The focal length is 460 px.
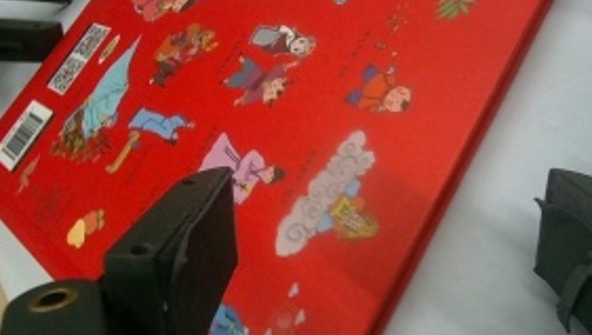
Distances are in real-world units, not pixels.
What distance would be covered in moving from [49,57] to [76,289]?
248mm

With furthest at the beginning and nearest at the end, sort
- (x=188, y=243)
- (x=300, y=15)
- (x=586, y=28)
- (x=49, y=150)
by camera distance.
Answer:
(x=49, y=150) > (x=300, y=15) > (x=586, y=28) > (x=188, y=243)

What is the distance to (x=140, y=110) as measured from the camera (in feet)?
0.688

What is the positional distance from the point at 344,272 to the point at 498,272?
4.1 centimetres

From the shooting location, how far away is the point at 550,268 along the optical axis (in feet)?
0.278

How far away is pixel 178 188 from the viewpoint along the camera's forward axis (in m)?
0.090

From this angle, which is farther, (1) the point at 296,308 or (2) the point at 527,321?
(1) the point at 296,308

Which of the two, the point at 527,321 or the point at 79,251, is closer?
the point at 527,321

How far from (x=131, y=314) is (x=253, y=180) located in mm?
93

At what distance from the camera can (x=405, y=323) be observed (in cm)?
11.8

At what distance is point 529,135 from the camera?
12.0cm

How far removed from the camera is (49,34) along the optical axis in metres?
0.267

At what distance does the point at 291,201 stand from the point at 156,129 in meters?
0.080

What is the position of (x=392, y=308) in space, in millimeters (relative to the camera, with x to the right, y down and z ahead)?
(26, 38, 121)

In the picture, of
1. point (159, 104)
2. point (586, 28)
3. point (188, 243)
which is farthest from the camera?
point (159, 104)

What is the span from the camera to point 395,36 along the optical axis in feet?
0.494

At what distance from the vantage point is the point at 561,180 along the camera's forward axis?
0.081 meters

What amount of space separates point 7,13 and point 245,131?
0.293 m

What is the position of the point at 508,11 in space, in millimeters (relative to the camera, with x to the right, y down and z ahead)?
(65, -48, 133)

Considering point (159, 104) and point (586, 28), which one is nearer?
point (586, 28)

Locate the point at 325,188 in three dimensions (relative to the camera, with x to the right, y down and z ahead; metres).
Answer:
(0.010, 0.007, 0.143)

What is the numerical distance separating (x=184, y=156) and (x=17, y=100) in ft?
0.488

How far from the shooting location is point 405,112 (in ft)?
0.432
